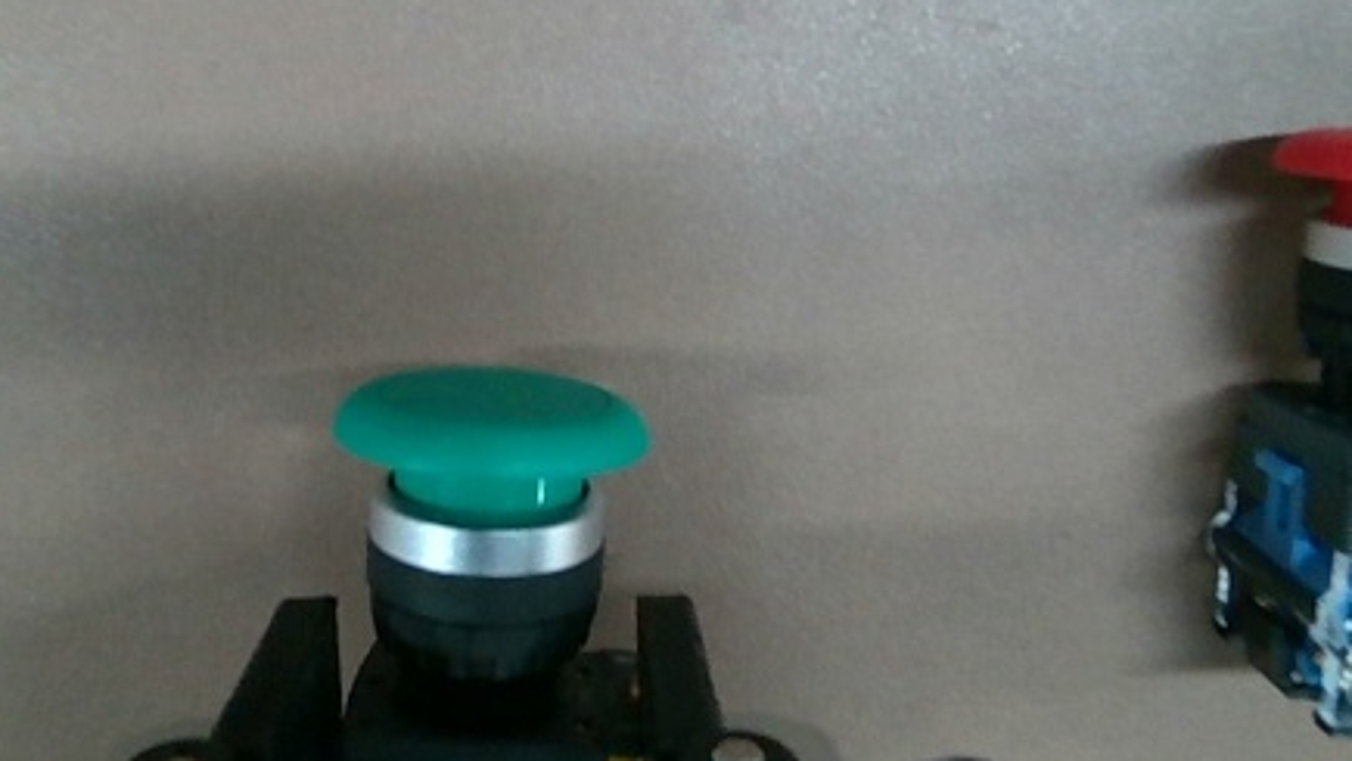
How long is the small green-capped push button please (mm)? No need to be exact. Somewhere around 35 mm.
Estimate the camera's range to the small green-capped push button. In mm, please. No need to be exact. 138 mm, roughly.
